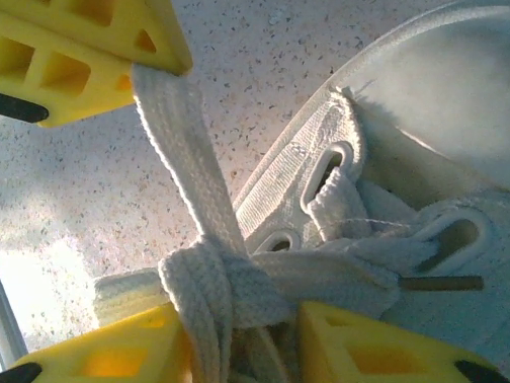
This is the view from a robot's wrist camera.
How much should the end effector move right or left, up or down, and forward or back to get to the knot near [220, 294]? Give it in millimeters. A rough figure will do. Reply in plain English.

That's 5 millimeters to the left, 17 millimeters up and 9 millimeters back.

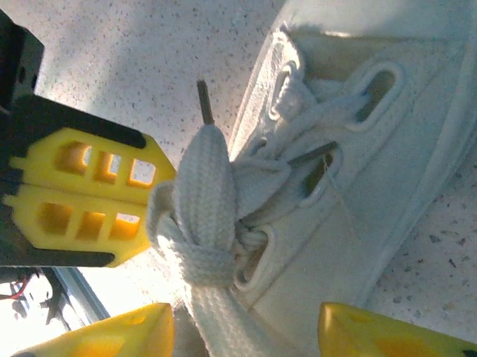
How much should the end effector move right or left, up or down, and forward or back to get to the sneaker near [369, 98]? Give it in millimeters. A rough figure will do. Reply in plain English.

That's 40 millimeters to the right, 56 millimeters up and 39 millimeters forward.

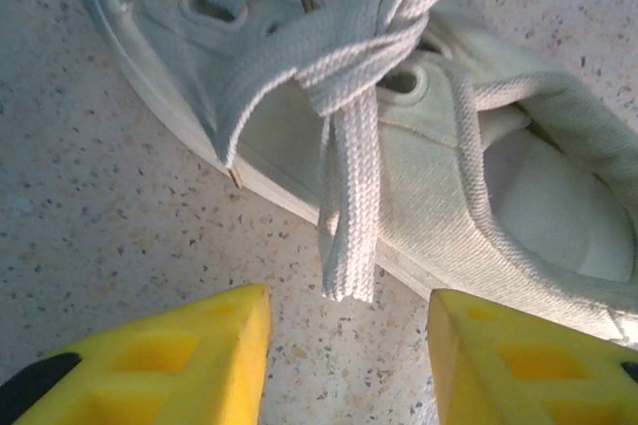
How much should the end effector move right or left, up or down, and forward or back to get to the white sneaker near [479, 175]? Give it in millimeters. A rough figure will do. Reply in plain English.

That's 31 millimeters to the right, 17 millimeters up and 27 millimeters forward.

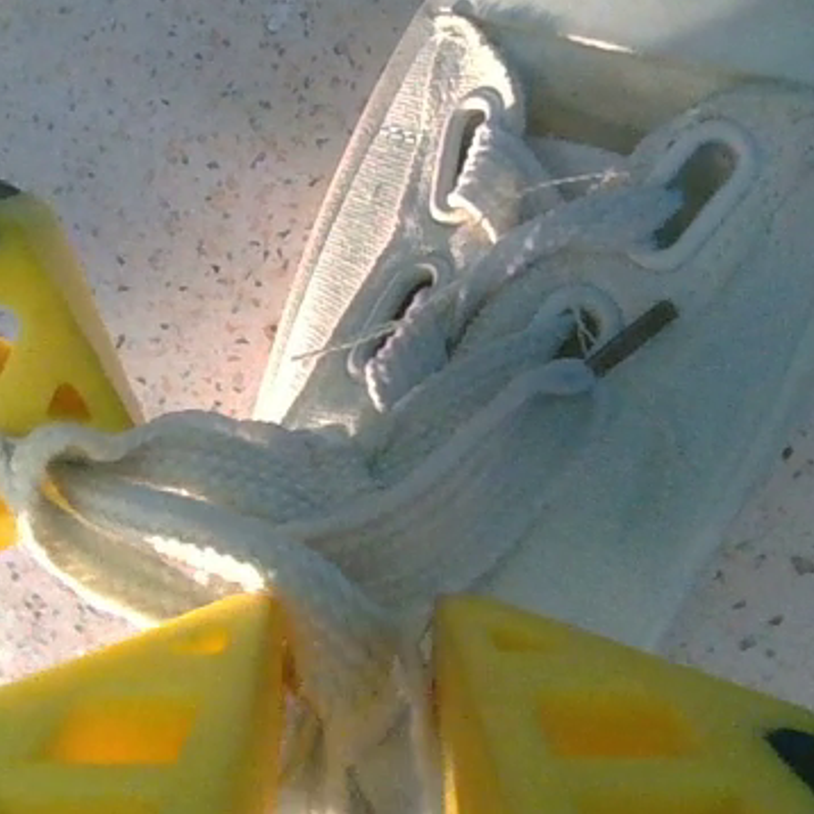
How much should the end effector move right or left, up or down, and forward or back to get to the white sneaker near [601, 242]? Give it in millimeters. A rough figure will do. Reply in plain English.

That's 34 millimeters to the right, 26 millimeters up and 47 millimeters forward.

